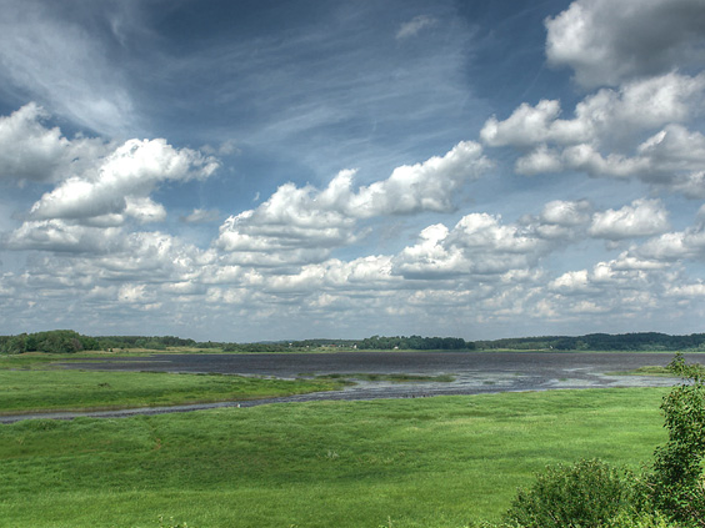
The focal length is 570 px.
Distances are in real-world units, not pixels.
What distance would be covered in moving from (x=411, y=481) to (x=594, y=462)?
831 inches

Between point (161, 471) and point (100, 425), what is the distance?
1110 inches

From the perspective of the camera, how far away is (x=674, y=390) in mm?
18452

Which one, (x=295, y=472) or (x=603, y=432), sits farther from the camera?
(x=603, y=432)

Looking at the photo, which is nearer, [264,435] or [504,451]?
[504,451]

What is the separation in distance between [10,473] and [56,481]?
5.47 metres

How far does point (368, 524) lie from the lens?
102ft

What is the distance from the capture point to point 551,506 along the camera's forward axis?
21.4 meters

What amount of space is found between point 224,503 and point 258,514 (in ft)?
13.3

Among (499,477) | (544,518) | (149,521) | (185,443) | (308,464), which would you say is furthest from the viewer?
(185,443)

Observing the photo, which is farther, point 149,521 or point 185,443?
point 185,443

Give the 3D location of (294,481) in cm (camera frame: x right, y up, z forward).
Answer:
(-440, -1652, 4381)

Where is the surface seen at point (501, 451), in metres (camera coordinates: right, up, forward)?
(13.80, -17.25, 52.81)

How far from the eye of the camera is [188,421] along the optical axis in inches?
2994

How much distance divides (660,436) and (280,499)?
42773 millimetres

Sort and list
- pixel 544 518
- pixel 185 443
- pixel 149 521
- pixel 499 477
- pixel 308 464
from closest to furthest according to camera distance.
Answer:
pixel 544 518 → pixel 149 521 → pixel 499 477 → pixel 308 464 → pixel 185 443

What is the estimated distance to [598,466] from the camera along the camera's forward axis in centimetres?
2245

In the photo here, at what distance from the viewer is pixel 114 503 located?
3708 cm

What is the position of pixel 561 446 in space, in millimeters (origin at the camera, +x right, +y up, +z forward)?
(19849, -17230, 54135)

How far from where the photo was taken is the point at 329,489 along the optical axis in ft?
130

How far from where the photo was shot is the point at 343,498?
36601mm

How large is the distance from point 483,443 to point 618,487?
37.3 m

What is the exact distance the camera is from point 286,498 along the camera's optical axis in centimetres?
3709
